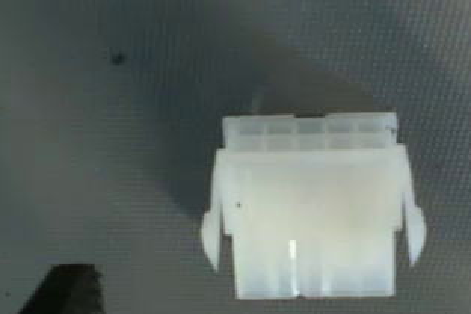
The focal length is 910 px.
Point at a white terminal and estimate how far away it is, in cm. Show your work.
Location: (311, 209)
Edges: (208, 208), (416, 204)
Size in pixels = √((416 − 208)² + (208 − 204)²) = 208 px
True size ≈ 2.7 cm
Depth = focal length × true size / size in pixels = 910 × 2.7 / 208 = 11.8 cm
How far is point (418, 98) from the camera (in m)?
0.122
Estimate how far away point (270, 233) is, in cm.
11.9
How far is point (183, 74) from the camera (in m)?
0.120
